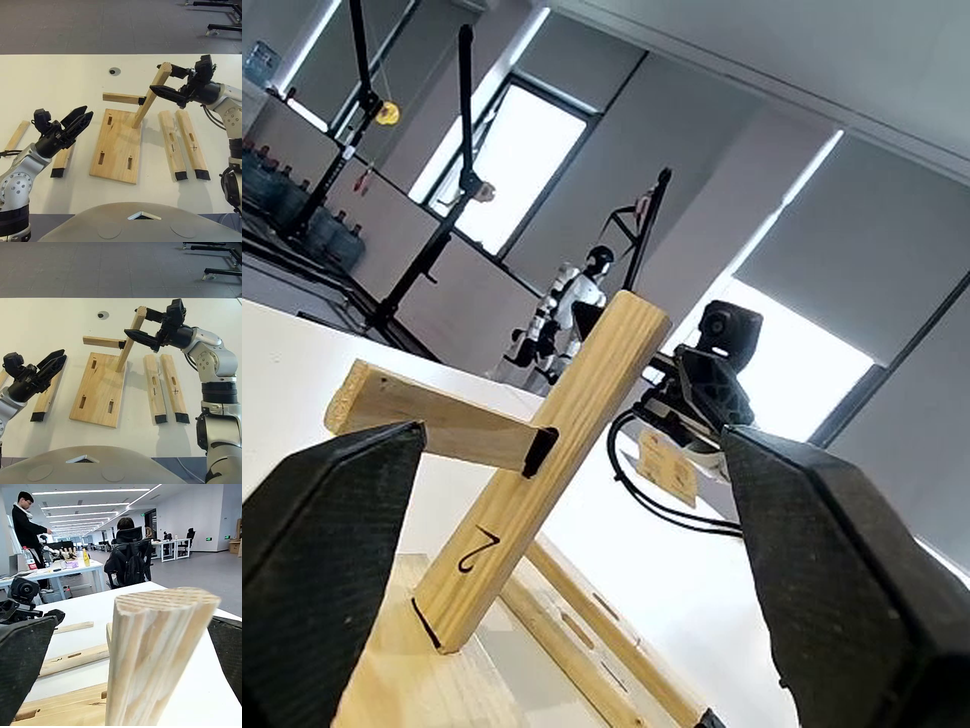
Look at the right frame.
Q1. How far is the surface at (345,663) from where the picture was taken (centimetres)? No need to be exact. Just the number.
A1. 7

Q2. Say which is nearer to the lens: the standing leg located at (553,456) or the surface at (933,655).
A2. surface at (933,655)

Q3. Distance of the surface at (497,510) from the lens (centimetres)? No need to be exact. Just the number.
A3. 23

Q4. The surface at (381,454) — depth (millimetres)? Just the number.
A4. 76

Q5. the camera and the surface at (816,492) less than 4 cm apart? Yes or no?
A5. No.

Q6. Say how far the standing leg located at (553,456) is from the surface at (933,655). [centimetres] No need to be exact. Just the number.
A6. 18

